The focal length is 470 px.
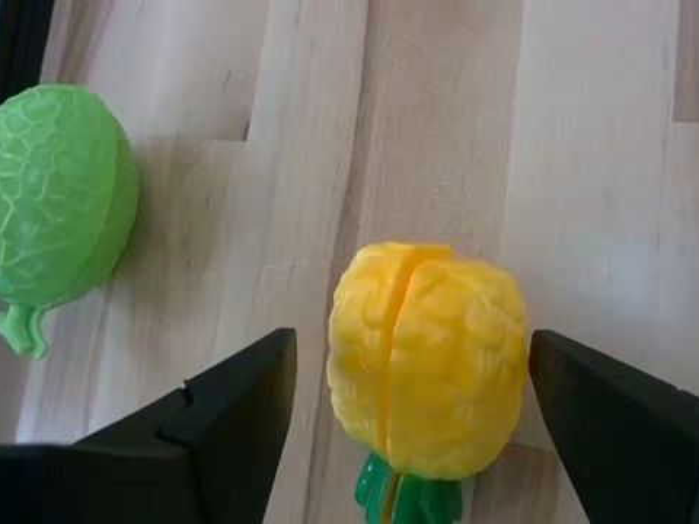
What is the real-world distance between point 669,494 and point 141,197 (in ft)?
0.57

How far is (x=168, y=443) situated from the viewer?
2.31 inches

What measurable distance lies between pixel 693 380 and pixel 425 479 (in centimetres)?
7.7

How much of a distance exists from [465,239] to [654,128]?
62 millimetres

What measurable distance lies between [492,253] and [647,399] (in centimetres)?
7.4

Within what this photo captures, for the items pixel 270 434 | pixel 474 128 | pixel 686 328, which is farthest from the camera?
pixel 474 128

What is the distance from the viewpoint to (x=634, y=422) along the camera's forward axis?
68 mm

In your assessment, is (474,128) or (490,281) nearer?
(490,281)

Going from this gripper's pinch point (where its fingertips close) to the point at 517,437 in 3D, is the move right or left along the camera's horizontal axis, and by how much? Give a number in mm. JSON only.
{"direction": "right", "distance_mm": 32}

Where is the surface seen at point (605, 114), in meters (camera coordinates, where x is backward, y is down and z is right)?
(-0.135, -0.044, 0.076)

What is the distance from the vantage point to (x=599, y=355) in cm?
8.8

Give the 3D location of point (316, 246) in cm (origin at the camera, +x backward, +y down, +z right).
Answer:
(-15.4, -0.5, -1.0)

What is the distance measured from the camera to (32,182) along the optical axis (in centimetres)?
13.2

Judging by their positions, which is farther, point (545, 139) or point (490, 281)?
point (545, 139)

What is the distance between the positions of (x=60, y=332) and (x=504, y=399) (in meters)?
0.16

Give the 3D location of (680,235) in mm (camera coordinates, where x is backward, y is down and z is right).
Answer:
(-126, -8, 92)

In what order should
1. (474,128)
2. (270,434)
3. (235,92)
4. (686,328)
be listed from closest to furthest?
(270,434), (686,328), (474,128), (235,92)

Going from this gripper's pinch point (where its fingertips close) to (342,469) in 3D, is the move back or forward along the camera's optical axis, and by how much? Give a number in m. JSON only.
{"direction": "forward", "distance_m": 0.034}

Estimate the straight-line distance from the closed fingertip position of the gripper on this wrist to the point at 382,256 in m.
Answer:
0.02

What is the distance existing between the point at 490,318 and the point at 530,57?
3.60 inches

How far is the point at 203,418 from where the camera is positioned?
0.07 metres

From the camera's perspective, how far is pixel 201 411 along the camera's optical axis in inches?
2.64

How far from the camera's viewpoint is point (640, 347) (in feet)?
0.41

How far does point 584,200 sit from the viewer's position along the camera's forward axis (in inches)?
5.27

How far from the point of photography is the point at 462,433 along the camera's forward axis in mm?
99

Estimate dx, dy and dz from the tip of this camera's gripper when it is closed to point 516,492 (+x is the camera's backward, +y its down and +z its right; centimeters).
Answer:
(-2.0, 4.5, 3.1)

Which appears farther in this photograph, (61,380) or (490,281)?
(61,380)
